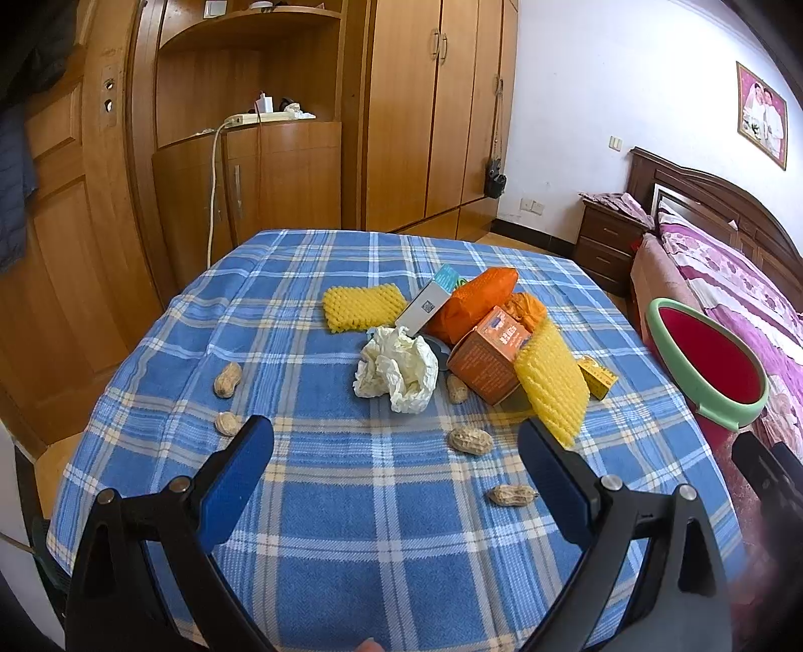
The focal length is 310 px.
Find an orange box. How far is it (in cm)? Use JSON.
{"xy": [490, 354], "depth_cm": 20.1}
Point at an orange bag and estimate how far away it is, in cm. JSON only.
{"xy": [477, 301], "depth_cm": 22.2}
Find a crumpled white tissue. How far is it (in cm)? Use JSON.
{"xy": [397, 369], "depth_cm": 19.4}
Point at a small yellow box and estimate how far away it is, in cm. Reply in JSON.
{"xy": [600, 376], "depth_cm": 22.6}
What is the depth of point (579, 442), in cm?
19.1
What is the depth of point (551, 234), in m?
2.015
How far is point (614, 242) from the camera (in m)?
1.484
